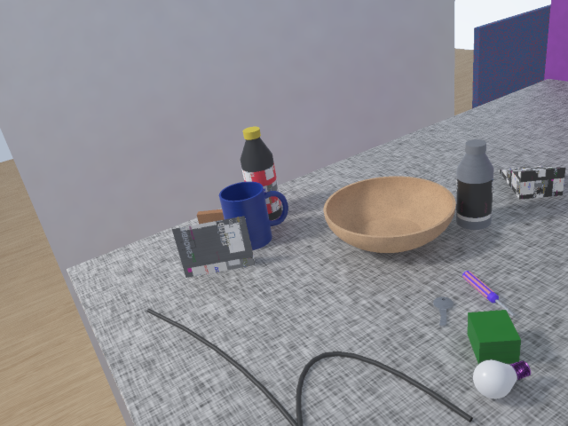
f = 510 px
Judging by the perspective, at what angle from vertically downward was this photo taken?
About 62°.
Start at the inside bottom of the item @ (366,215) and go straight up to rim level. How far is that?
About 6 centimeters.
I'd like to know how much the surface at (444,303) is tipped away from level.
About 0°.
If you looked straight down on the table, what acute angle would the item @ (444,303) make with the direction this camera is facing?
About 12°.
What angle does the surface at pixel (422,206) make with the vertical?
About 49°.
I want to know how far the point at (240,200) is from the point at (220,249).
About 13 centimeters.
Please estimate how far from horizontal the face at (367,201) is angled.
About 47°.
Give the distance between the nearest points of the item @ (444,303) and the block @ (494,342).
About 3 centimeters.
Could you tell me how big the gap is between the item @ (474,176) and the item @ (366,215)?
About 1 centimeter.
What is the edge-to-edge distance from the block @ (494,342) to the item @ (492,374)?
About 2 centimeters.
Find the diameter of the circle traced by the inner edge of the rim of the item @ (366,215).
About 20 centimeters.
